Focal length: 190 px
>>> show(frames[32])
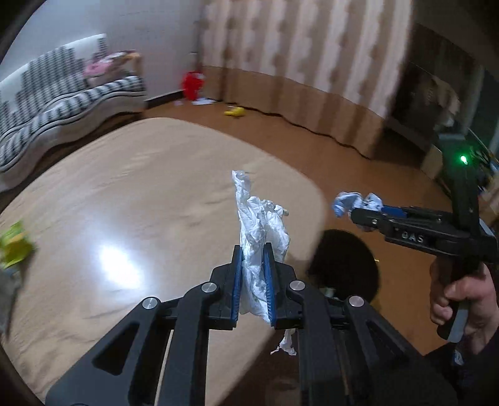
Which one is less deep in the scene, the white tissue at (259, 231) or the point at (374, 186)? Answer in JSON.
{"value": "white tissue at (259, 231)"}
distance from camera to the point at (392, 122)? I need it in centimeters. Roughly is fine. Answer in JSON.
{"value_cm": 208}
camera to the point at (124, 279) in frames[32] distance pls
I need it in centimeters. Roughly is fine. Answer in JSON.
{"value_cm": 15}
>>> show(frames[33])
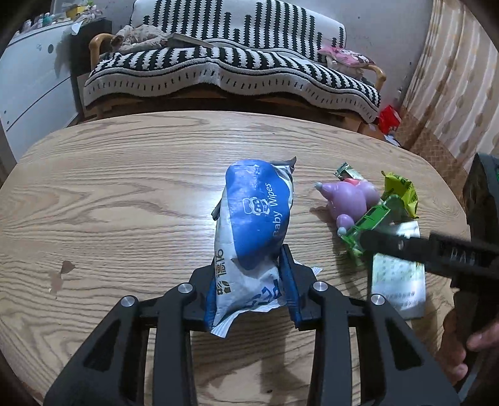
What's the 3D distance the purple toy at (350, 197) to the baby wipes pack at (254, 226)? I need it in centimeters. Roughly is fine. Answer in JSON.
{"value_cm": 13}
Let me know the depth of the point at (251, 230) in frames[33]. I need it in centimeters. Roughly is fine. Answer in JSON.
{"value_cm": 9}
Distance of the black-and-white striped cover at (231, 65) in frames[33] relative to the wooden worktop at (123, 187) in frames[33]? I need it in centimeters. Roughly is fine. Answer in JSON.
{"value_cm": 75}
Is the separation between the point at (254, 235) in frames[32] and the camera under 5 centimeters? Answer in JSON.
{"value": false}
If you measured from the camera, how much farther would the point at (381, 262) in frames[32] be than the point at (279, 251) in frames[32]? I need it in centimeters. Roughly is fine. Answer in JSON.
{"value_cm": 60}
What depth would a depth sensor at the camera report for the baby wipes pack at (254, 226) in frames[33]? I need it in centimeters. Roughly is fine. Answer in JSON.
{"value_cm": 9}
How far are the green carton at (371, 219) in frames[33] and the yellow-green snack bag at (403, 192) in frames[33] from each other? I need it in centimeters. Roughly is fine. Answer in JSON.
{"value_cm": 10}
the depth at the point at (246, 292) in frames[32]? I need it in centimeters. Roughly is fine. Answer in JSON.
{"value_cm": 10}
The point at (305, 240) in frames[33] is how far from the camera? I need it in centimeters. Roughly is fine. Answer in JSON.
{"value_cm": 18}
